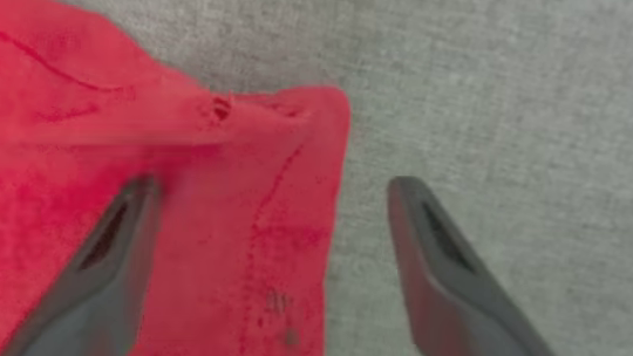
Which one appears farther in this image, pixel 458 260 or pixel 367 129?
pixel 367 129

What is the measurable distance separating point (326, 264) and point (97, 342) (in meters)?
0.065

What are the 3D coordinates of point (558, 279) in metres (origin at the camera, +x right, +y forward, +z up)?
(0.058, 0.145, -0.025)

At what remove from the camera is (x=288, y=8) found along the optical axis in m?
0.121

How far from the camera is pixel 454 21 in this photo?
0.129 meters

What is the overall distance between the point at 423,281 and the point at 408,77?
0.181ft

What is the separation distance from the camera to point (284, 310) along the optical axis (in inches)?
4.91

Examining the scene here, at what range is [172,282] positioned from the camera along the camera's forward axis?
117 millimetres

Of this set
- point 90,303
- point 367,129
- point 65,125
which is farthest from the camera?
point 367,129

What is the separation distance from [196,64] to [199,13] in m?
0.011

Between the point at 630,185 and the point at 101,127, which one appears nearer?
the point at 101,127

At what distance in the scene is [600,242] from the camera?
0.146 metres

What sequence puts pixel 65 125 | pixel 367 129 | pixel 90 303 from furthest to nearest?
1. pixel 367 129
2. pixel 65 125
3. pixel 90 303

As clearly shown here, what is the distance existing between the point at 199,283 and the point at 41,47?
2.21 inches

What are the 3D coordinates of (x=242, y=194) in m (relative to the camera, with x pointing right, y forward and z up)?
(-0.015, 0.116, -0.003)

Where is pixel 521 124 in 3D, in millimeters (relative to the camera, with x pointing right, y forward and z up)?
(47, 136, 12)

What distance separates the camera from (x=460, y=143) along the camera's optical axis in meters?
0.134

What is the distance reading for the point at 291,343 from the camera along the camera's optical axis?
12.6 cm

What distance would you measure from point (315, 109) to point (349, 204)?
2.4cm

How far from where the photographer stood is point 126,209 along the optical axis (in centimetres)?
9.4

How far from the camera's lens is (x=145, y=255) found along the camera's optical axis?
91 millimetres

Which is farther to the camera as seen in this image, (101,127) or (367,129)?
(367,129)

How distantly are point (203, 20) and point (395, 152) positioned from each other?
0.051 m
